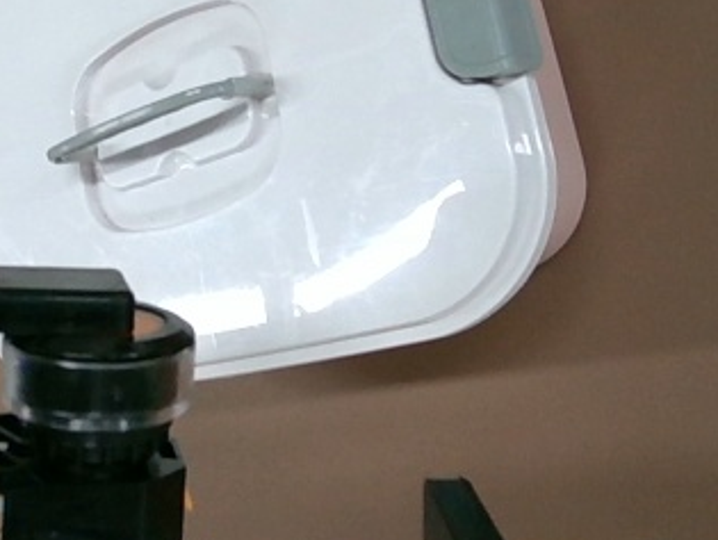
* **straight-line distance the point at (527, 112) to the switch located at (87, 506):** 20.2 cm
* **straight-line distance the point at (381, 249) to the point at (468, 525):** 21.5 cm
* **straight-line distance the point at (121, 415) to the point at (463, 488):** 9.8 cm
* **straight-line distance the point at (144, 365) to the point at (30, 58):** 29.3 cm
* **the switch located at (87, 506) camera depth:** 21.7 cm
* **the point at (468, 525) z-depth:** 13.8 cm
